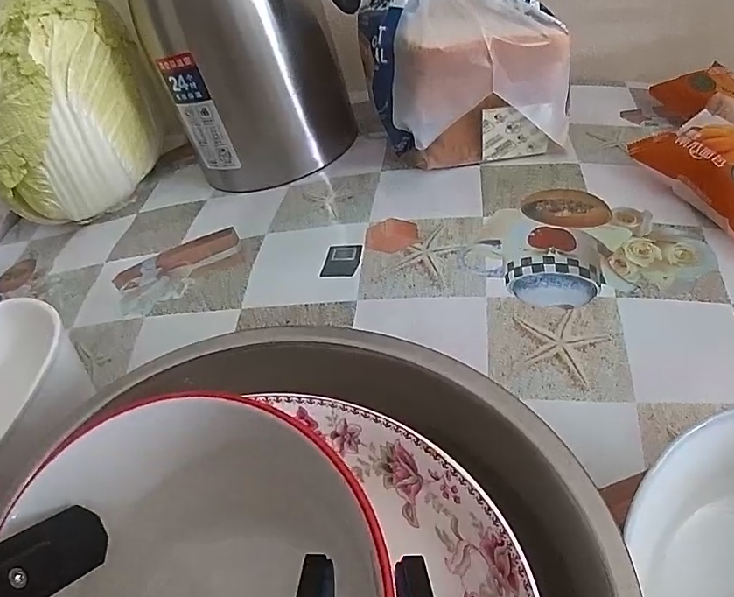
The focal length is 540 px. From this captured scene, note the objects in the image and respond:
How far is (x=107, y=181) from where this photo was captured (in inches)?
15.00

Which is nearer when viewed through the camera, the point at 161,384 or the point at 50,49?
the point at 161,384

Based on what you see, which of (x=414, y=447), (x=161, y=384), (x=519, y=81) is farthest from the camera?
(x=519, y=81)

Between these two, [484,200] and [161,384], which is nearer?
[161,384]

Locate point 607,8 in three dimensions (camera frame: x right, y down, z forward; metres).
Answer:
(0.196, -0.257, 0.375)

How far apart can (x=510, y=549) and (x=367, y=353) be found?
81 mm

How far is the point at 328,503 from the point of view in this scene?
0.124 metres

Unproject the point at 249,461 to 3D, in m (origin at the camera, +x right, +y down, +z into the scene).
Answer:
(-0.032, 0.043, 0.137)

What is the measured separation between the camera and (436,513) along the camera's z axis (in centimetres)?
14.9

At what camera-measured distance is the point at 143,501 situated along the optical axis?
0.141 meters

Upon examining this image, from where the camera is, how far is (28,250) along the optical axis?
42.6 cm

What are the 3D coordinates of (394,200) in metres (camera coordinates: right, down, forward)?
(0.017, -0.061, 0.332)

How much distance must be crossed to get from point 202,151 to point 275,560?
0.317m

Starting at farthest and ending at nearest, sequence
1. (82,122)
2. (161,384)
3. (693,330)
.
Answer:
1. (82,122)
2. (693,330)
3. (161,384)

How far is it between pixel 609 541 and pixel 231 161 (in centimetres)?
33.8

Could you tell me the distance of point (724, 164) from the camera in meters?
0.255

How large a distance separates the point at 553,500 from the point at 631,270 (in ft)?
0.563

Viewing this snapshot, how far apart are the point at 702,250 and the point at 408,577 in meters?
0.260

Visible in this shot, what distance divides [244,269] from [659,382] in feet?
0.763

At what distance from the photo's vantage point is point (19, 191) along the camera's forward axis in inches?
14.15

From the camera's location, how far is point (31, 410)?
0.661ft

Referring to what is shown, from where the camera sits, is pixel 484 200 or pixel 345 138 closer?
pixel 484 200

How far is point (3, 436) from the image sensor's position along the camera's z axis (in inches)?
7.42
